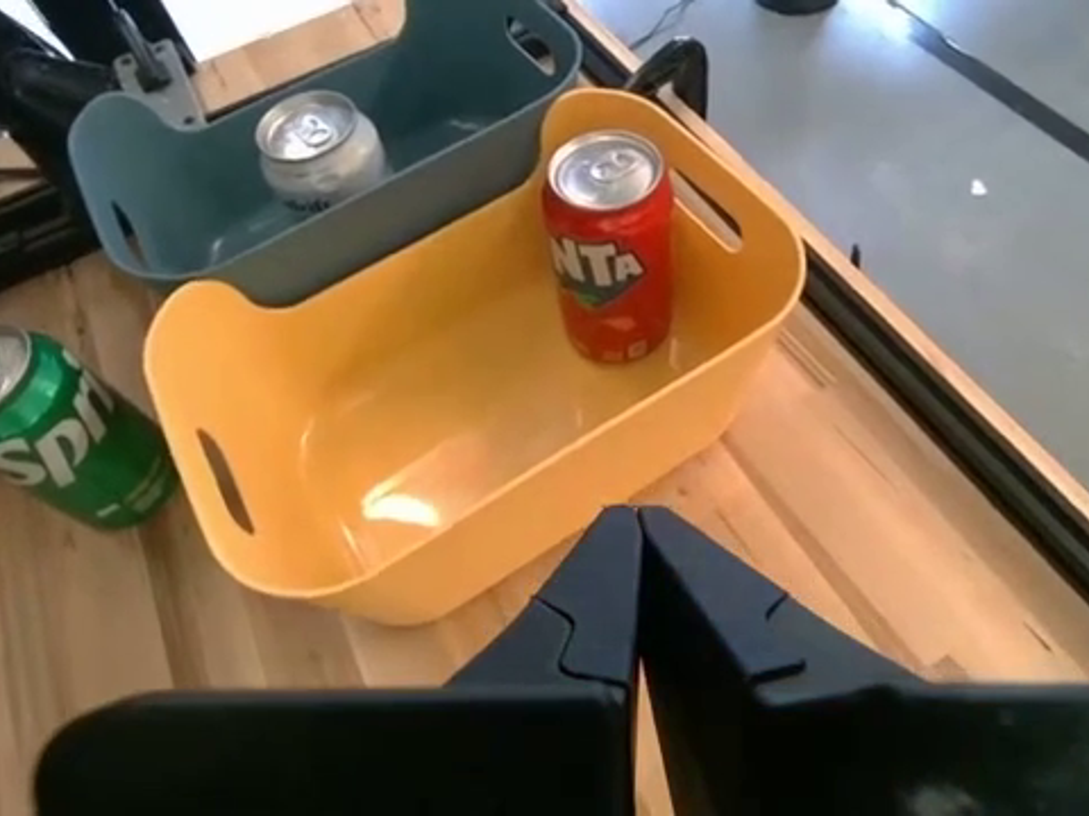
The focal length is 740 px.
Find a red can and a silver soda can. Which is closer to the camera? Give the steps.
Red can: at (609, 191), depth ≈ 33.9 cm
Silver soda can: at (321, 146), depth ≈ 39.0 cm
Compare the depths: 33.9 < 39.0
Closer: red can
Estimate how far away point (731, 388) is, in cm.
34.5
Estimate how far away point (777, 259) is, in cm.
34.0
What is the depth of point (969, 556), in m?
0.364
